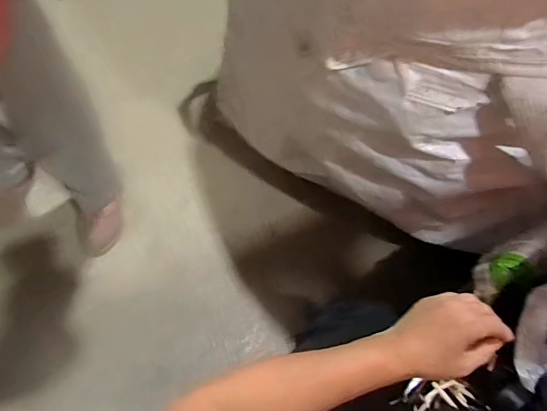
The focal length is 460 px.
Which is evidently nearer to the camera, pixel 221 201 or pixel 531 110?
pixel 531 110

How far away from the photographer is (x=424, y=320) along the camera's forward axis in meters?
0.442

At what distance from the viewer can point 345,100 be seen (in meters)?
0.710

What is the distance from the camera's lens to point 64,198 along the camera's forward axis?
3.345ft

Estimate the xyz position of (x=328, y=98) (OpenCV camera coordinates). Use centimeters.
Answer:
(8.5, -16.5, 73.0)

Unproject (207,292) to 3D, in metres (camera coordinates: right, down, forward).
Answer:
(-0.132, 0.173, 0.898)

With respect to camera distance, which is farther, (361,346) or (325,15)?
(325,15)

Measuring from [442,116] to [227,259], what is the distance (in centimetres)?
51.8

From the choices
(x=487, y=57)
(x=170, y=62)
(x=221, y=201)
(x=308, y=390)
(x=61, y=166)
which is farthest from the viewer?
(x=170, y=62)

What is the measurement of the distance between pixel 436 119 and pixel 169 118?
0.695 metres

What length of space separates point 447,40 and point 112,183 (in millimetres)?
697

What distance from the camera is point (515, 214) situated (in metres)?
0.914

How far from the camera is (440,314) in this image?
1.451 ft

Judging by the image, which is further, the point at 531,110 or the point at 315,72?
the point at 315,72

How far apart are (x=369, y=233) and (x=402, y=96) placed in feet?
1.455

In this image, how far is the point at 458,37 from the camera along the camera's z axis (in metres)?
0.578

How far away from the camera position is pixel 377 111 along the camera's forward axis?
68.8 centimetres

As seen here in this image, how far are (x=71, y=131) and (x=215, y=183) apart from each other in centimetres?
33.9

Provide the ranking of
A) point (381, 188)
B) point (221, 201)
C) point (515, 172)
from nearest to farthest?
1. point (515, 172)
2. point (381, 188)
3. point (221, 201)

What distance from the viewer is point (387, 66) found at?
635 mm

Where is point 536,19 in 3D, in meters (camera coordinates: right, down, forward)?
(0.308, -0.217, 0.562)

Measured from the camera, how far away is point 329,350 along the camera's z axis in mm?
421

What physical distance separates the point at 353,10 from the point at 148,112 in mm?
662
